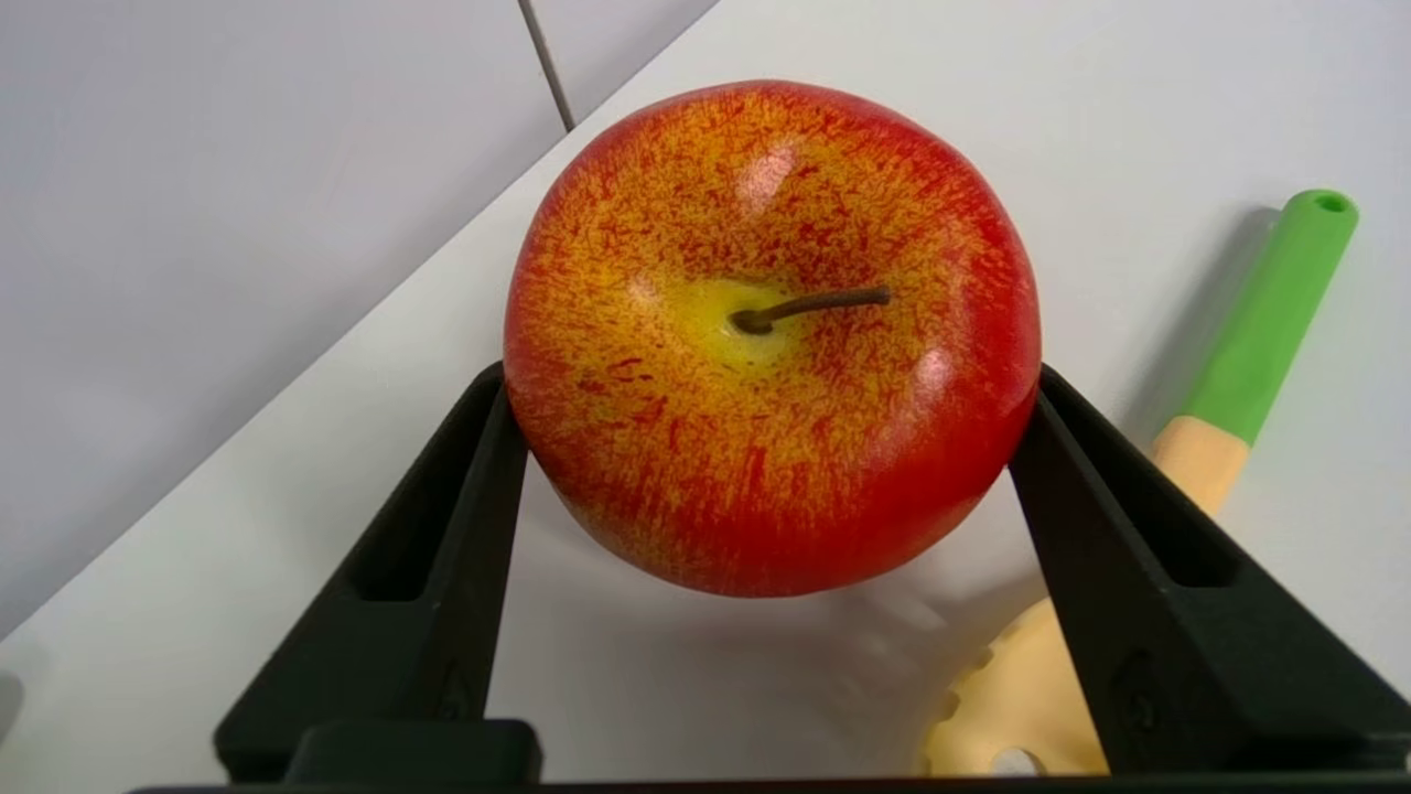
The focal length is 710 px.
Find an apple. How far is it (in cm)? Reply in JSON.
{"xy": [825, 398], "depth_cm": 8.6}
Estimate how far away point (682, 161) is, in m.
0.09
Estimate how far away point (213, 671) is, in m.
0.17
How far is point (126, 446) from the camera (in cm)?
20.1
